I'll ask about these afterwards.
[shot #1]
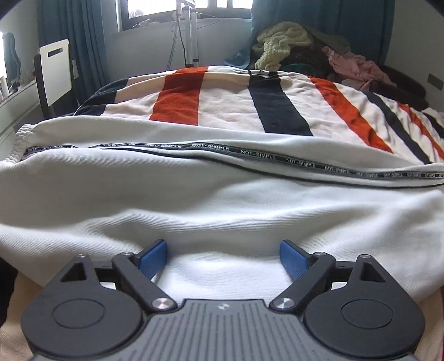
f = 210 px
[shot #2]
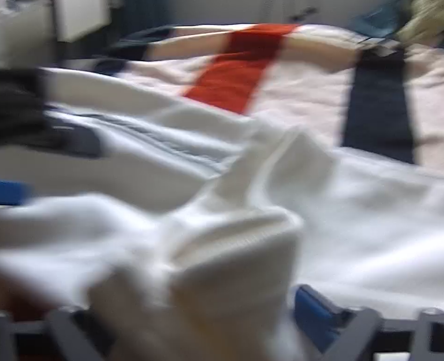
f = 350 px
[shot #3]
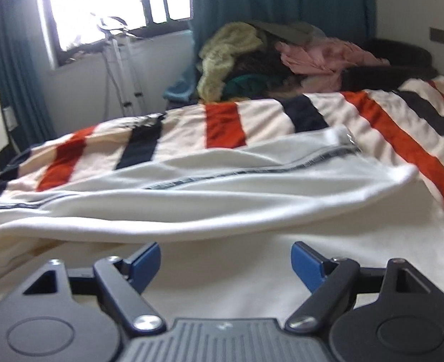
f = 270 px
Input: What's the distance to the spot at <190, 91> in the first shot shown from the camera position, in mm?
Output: 451 millimetres
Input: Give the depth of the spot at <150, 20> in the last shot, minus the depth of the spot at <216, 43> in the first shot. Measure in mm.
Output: 307 millimetres
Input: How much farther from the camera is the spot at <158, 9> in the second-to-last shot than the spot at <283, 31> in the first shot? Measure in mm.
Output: 695 millimetres
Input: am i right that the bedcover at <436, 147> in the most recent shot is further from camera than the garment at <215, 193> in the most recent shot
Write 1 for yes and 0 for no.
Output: 1
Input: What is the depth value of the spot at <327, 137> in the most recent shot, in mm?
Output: 499 millimetres
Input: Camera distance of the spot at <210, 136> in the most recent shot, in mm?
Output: 621 millimetres
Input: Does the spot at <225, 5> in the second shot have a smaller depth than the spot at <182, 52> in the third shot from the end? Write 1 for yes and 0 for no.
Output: 0
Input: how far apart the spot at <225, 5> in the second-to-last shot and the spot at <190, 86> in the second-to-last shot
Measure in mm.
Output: 1530 millimetres
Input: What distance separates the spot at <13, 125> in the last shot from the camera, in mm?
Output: 1556 millimetres
